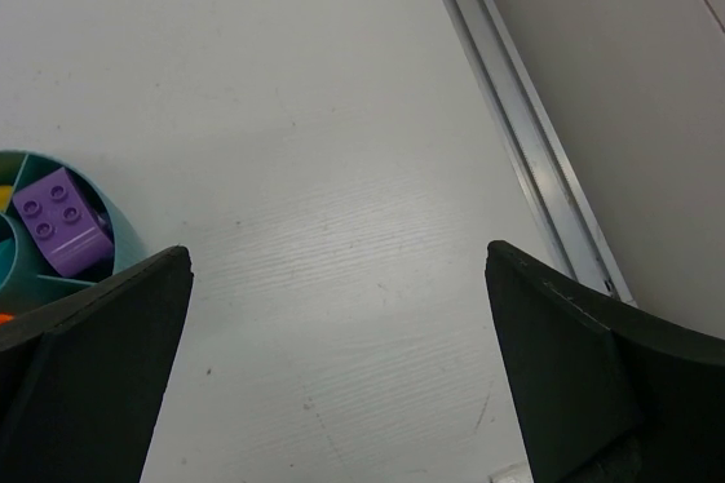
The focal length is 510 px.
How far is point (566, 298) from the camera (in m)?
0.097
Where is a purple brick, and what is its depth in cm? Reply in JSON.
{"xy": [70, 236], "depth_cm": 28.3}
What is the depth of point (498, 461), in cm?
36.2
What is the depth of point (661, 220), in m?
0.405
